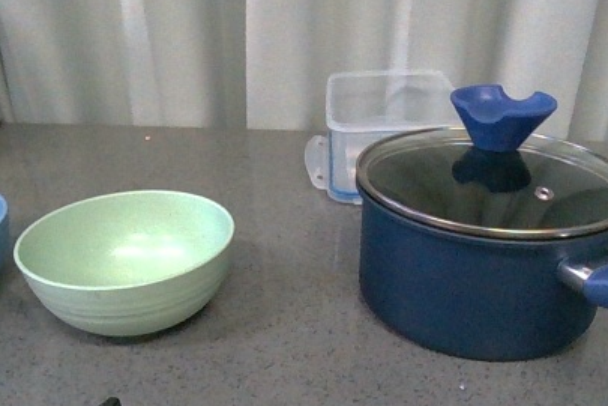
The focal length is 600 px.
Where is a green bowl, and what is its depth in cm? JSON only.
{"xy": [122, 265], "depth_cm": 42.3}
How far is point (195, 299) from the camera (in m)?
0.356
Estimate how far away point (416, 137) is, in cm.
41.5
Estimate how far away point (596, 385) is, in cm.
33.3
